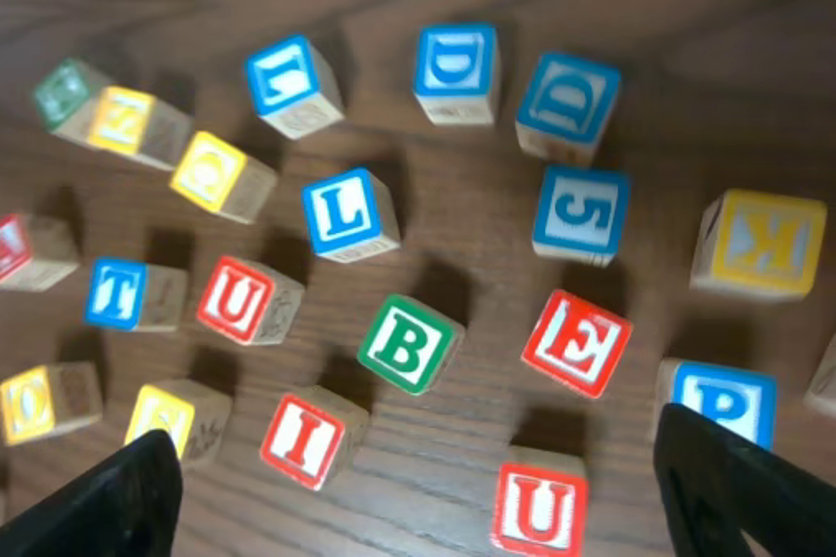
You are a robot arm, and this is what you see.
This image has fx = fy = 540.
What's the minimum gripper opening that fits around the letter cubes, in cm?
Maybe 3.0 cm.

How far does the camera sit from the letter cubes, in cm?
Somewhere near 19.0 cm.

